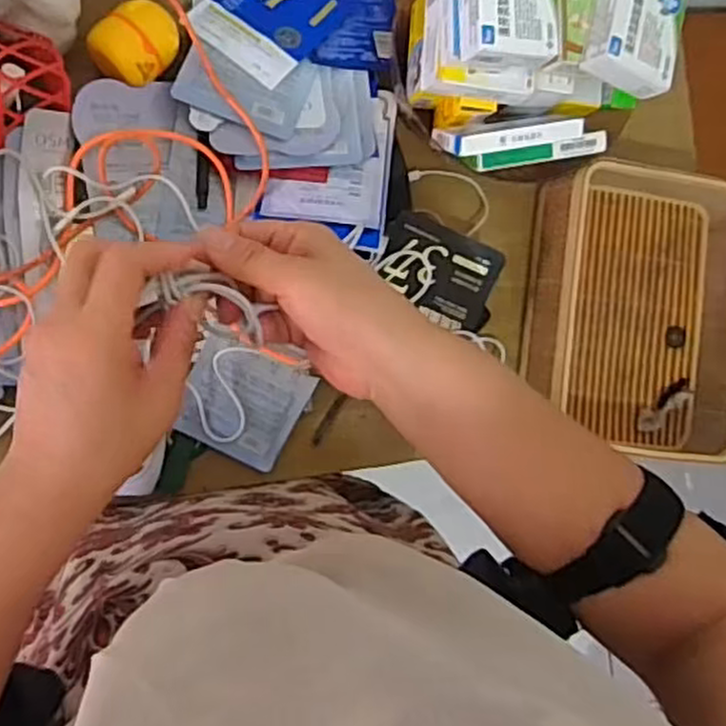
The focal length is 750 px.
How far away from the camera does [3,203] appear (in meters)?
0.59

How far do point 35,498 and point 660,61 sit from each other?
0.58 metres

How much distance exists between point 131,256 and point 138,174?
0.34 metres

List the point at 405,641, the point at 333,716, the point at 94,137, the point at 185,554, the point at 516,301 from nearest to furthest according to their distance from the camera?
the point at 333,716
the point at 405,641
the point at 185,554
the point at 94,137
the point at 516,301

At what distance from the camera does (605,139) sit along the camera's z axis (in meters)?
0.72

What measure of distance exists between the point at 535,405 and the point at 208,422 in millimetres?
412

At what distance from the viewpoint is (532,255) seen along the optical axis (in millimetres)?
811

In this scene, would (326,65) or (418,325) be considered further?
(326,65)

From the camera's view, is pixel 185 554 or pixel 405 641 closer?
pixel 405 641

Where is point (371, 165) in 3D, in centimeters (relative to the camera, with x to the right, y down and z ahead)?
(0.7, -18.4, 69.0)

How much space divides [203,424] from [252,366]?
0.07 metres

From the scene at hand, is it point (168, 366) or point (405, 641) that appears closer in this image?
point (405, 641)

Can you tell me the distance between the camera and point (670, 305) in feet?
2.77

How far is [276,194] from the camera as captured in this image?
2.214 feet

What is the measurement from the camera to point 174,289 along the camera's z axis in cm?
36.1

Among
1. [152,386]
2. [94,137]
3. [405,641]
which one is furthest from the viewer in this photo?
[94,137]

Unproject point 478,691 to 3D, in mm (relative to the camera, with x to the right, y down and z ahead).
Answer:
(39, 111, 269)

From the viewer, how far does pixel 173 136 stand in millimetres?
658

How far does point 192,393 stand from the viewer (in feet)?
2.28

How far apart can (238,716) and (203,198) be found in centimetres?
49.8

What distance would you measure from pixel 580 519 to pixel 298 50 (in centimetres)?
51.9

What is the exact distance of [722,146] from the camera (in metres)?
1.13

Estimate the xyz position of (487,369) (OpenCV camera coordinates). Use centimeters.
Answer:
(5.7, 0.2, 35.7)
